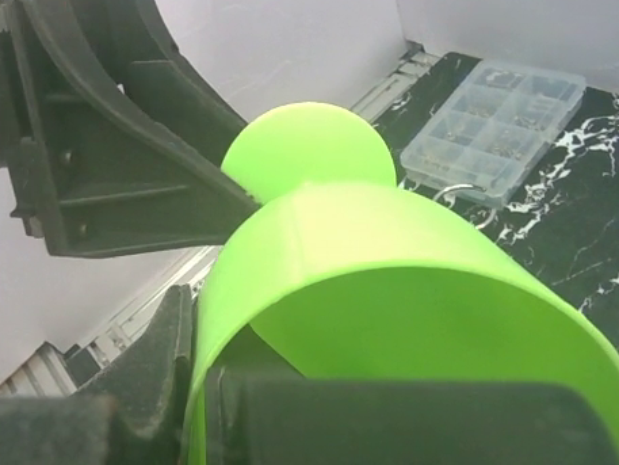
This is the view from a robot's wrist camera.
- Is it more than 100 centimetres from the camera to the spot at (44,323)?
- No
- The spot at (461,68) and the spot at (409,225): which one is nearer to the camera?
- The spot at (409,225)
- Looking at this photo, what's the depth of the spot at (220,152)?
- 25.5 centimetres
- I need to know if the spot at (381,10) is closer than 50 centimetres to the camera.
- No
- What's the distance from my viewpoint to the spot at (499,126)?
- 75.8 centimetres
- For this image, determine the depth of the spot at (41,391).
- 74.4 centimetres
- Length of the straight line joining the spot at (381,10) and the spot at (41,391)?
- 75.7 centimetres
